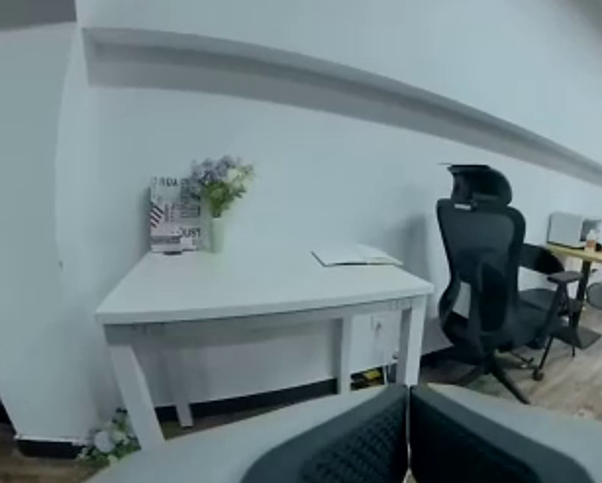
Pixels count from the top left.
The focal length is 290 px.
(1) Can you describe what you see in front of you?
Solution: I see a white table against a pale wall with a potted flower arrangement, a box or book with printed lettering and an open book or notebook on it, a black office chair to the right, and my gripper at the bottom of the view.
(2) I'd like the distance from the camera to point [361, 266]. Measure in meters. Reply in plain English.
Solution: Roughly 0.98 meters.
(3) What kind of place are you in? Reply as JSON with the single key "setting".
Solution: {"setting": "indoor office"}
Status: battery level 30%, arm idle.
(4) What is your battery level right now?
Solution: My battery level is 30%.
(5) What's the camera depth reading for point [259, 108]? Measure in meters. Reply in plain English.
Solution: It's 1.16 meters away.
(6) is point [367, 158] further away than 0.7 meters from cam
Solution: Yes
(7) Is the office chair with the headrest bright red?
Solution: No, the office chair with the headrest is black.
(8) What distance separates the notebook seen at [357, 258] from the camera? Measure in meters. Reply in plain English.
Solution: The camera is 1.03 meters from the notebook seen at [357, 258].
